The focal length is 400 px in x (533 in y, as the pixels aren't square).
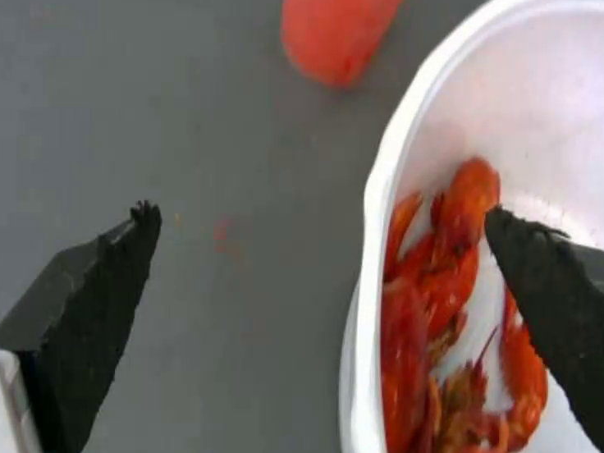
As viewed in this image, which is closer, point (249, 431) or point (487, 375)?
point (249, 431)

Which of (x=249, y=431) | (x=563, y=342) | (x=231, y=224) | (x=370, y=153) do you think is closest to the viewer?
(x=563, y=342)

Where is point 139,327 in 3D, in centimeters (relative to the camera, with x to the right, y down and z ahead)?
(-7.2, 3.3, 17.5)

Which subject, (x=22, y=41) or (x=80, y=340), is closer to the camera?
(x=80, y=340)

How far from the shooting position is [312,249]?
201 mm

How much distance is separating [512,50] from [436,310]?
85 mm

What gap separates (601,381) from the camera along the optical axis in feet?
0.273

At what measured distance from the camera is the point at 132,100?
0.659 feet

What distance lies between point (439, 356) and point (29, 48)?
0.230m

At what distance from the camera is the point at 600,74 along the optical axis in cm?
17.4

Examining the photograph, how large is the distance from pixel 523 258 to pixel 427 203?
10.8cm

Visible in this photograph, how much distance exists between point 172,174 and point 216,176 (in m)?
0.021

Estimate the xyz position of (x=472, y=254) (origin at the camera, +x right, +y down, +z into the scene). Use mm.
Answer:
(79, 10, 185)

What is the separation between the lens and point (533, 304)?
0.101 metres

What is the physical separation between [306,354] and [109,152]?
0.121 meters

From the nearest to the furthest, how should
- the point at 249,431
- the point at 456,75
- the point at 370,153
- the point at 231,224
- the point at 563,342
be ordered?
the point at 563,342 → the point at 456,75 → the point at 249,431 → the point at 231,224 → the point at 370,153

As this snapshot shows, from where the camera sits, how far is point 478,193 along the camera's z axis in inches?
7.71

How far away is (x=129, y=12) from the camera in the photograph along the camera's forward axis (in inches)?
8.39

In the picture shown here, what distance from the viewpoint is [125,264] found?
97 mm

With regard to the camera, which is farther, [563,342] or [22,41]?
[22,41]

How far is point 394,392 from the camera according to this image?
5.67 inches

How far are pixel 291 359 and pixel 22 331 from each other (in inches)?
5.05

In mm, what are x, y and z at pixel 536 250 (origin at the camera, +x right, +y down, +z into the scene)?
(58, 5, 100)
